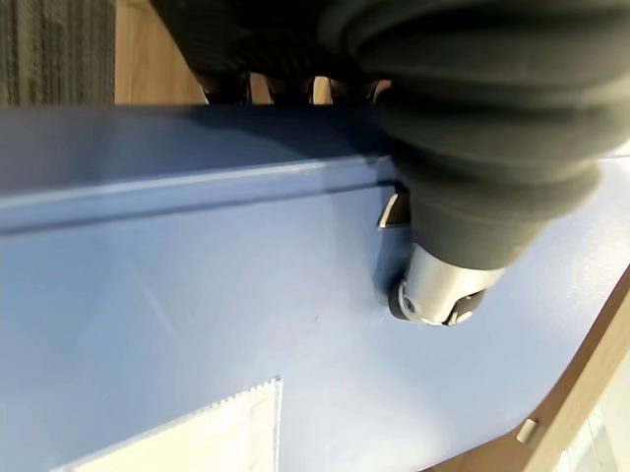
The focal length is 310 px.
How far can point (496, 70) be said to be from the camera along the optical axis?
45mm

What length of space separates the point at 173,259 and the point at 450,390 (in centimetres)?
14.4

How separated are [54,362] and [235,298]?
0.042 meters

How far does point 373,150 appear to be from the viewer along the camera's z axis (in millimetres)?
74

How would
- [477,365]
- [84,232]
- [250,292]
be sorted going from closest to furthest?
[84,232] → [250,292] → [477,365]

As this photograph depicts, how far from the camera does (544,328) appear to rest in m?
0.157

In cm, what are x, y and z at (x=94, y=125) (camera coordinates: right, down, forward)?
(-5.1, -2.8, 6.8)

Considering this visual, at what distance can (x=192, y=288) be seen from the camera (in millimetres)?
73

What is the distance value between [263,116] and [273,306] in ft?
0.164

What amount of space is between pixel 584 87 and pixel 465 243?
3.3 cm

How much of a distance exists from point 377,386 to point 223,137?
10.8cm

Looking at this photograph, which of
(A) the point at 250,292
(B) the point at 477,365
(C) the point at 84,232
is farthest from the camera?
(B) the point at 477,365

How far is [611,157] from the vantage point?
4.15 inches

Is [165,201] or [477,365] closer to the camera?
[165,201]

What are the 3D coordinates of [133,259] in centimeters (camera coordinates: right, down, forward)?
(-4.0, 0.1, 6.5)

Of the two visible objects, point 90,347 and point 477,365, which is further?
point 477,365

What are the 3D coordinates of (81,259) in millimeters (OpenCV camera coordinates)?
(-48, 1, 61)

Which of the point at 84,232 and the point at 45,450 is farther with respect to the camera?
the point at 45,450

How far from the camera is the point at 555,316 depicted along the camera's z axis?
15.4 cm

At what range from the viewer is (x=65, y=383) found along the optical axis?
7.4cm

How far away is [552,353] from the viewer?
0.179 meters

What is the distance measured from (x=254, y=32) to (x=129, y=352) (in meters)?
0.079

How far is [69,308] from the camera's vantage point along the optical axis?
0.215 ft
